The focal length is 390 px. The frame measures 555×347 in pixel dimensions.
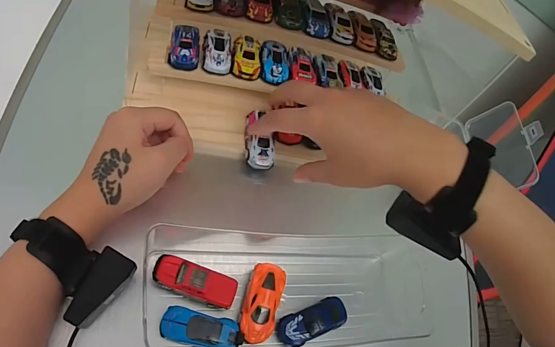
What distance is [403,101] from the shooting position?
55.1 centimetres

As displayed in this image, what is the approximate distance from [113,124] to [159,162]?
2.12 inches

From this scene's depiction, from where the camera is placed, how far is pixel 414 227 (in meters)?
0.31

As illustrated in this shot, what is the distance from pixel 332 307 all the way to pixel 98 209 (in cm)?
22.5

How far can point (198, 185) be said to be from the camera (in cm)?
37.8

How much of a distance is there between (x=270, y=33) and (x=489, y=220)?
305mm

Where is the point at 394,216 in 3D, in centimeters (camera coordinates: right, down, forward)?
(10.1, 3.4, 32.0)

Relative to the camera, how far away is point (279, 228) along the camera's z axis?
38.6 centimetres

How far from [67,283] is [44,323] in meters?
0.04

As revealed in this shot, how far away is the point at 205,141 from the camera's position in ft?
1.31

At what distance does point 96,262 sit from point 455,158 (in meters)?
0.28

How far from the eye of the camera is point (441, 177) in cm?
26.0

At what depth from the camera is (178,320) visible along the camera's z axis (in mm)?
295

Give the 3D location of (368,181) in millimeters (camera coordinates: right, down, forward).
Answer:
(71, 5, 297)

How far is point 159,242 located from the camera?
0.33 meters

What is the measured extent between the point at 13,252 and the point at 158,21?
0.34 meters

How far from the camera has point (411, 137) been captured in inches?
10.82

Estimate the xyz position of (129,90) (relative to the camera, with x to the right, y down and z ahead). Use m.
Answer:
(-0.155, -0.093, 0.389)
